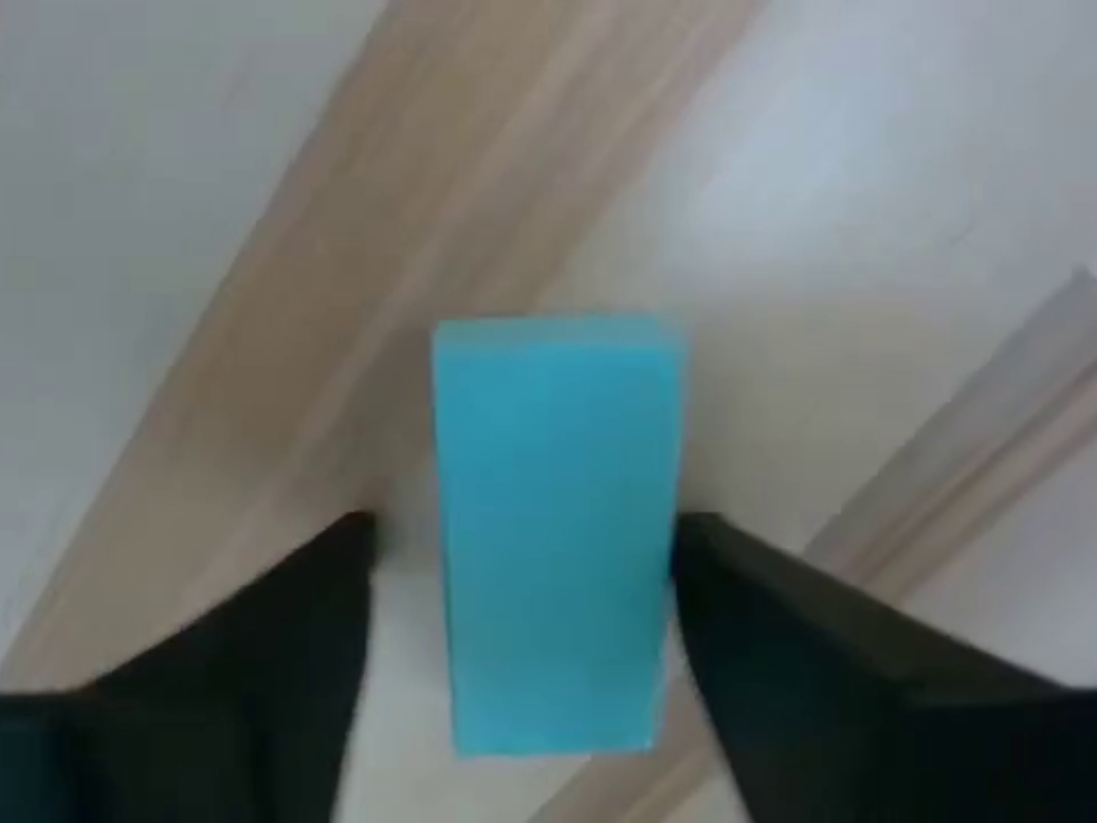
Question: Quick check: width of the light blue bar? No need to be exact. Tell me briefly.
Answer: The light blue bar: about 27 mm.

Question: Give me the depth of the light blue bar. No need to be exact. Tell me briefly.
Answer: Estimated at 85 mm.

